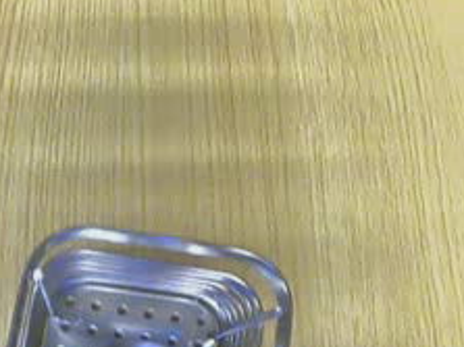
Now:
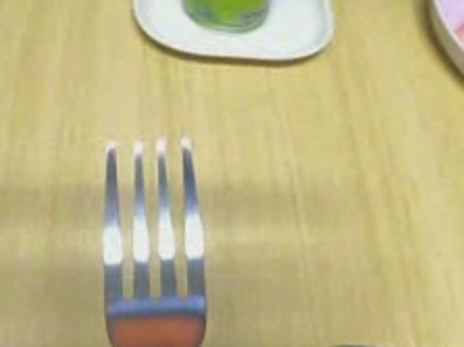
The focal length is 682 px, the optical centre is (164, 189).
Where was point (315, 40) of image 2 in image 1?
out of view
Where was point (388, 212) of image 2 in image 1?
[249, 63]
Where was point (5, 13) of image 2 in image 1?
out of view
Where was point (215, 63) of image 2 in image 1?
out of view
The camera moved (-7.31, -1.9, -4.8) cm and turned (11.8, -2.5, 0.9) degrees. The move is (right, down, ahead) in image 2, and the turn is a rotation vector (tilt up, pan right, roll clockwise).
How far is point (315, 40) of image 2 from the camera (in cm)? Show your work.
Same point in image 1: out of view, so can't triangulate
Estimated depth ≈ 44.6 cm
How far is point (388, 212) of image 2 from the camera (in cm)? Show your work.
Same point in image 1: (249, 63)
Lens distortion: too large to triangulate
Estimated depth ≈ 37.4 cm
